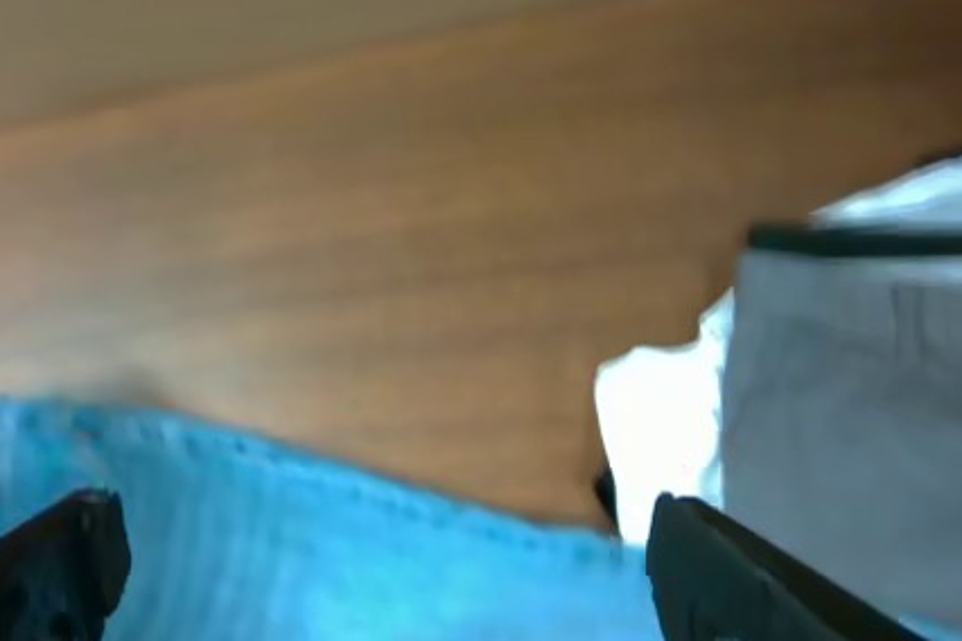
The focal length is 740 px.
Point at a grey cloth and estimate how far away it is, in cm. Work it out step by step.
Location: (917, 438)
Endpoints: (917, 611), (919, 259)
Span in the image = √((919 − 917)² + (611 − 259)²) = 352 px
Real span ≈ 19.0 cm
Distance = focal length × real span ÷ span in the image = 740 × 19.0 ÷ 352 = 39.9 cm
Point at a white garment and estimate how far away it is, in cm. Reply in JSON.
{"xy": [656, 387], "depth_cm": 43.3}
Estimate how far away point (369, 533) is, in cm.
45.2
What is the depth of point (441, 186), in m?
0.544
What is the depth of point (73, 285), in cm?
59.4
